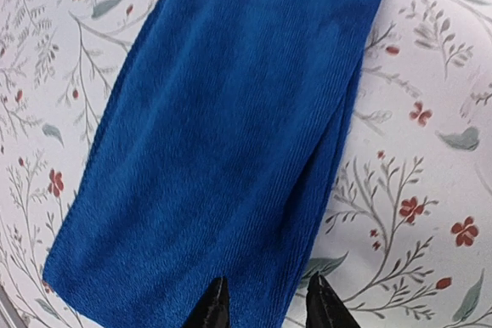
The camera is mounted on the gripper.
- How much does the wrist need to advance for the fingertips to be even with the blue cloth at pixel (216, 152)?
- In the gripper's forward direction, the gap from the tips to the blue cloth at pixel (216, 152) measures 2.5 inches.
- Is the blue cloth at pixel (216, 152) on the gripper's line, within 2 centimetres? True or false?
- false
